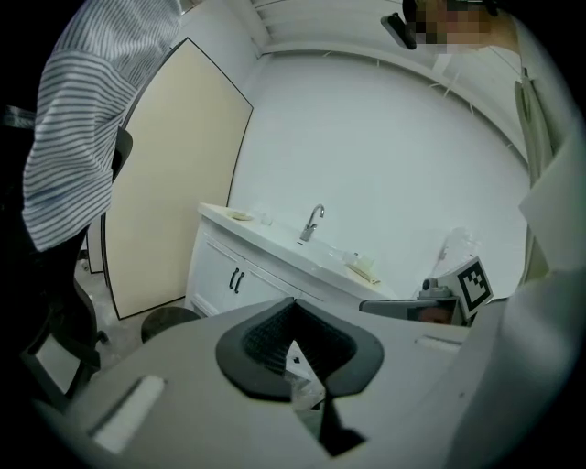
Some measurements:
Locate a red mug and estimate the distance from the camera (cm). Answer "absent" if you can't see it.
absent

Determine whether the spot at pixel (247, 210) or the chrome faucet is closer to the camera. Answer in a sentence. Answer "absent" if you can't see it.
The chrome faucet is nearer.

